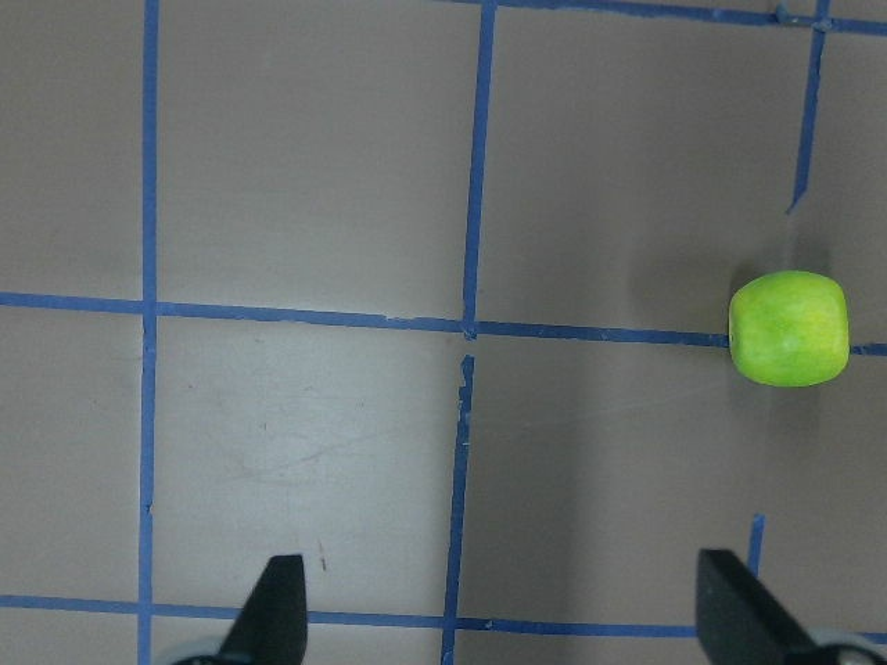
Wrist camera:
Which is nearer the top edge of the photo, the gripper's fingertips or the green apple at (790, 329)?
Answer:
The green apple at (790, 329)
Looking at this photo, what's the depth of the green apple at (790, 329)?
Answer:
17.2 inches
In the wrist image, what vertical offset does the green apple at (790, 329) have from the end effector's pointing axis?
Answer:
Up 1.2 inches
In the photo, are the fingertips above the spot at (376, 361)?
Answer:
No
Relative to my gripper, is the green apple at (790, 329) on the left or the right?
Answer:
Right
